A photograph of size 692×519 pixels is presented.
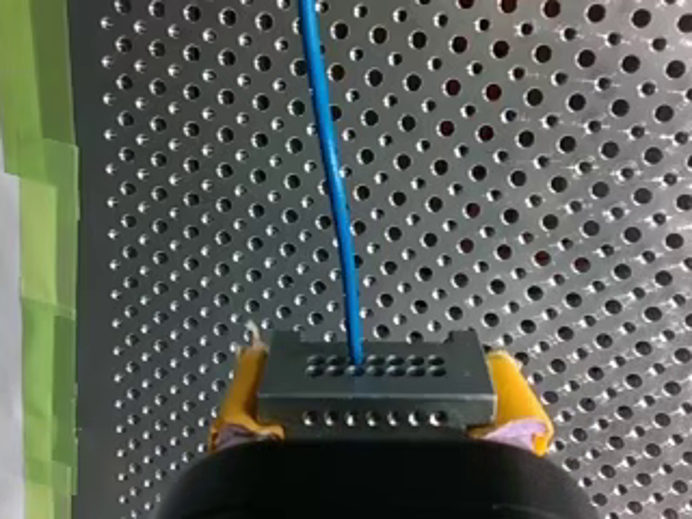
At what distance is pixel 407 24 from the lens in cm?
32.4

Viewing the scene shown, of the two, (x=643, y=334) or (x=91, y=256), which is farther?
(x=91, y=256)

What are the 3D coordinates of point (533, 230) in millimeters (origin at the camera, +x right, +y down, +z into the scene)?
(98, -15, 339)

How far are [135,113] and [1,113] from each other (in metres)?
0.089

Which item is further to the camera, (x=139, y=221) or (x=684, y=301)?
(x=139, y=221)

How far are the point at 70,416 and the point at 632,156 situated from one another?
397 mm

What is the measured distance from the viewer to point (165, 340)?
42.0 centimetres

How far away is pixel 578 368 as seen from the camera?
356 mm

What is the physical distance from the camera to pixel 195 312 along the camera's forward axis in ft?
1.337

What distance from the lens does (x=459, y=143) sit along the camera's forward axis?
33.5 cm

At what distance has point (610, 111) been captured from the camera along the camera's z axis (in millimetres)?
311

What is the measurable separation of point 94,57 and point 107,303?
150mm

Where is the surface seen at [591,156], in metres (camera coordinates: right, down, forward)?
(0.121, -0.051, 0.320)

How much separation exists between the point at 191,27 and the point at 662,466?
354mm

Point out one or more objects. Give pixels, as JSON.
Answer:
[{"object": "connector", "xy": [377, 379]}]

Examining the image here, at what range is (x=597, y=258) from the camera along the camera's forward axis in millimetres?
335

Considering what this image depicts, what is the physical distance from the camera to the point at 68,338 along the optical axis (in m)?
0.439

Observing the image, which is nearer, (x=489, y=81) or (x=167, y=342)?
(x=489, y=81)
